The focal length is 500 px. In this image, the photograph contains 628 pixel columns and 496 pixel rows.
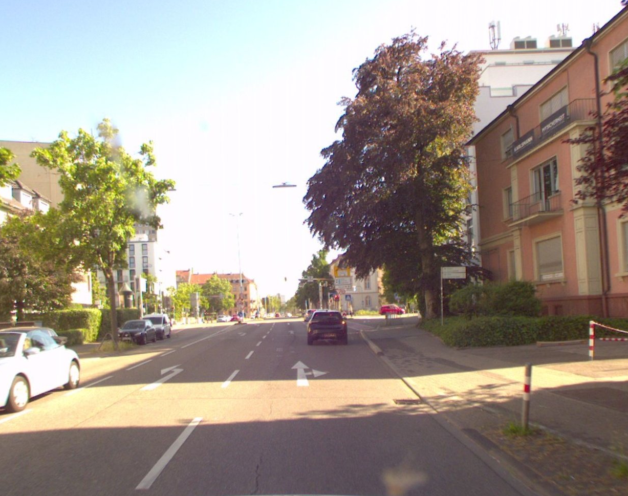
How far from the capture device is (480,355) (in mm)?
14236

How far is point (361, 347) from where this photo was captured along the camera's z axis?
63.8 ft

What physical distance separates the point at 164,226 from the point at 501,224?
19.3 m

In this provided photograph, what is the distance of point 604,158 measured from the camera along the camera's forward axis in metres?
7.62

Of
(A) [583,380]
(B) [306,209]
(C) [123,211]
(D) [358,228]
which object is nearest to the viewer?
(A) [583,380]

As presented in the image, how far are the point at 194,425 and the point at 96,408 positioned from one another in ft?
8.16

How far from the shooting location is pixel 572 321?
17.3 meters

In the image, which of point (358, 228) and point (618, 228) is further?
point (358, 228)

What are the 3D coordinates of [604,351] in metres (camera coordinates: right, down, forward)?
(7.50, 2.70, 13.30)

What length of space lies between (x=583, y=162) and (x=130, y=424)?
7.34 m

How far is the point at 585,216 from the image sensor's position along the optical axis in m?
20.8

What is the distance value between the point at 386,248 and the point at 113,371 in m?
20.6

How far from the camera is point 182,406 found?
7882mm

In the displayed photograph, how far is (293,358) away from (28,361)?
8561mm

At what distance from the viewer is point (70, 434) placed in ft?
19.7

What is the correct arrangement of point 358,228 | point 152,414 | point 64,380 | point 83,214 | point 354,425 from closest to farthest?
point 354,425 < point 152,414 < point 64,380 < point 83,214 < point 358,228

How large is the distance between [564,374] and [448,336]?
26.1ft

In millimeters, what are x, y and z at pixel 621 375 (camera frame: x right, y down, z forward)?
(5466, 2298, 9130)

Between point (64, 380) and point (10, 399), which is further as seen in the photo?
point (64, 380)

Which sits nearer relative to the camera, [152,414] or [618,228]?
[152,414]

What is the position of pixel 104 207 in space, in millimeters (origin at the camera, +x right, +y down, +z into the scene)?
(-9937, -1834, 23021)

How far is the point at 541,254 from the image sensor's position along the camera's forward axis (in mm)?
24378

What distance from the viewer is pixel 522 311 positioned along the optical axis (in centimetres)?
2036
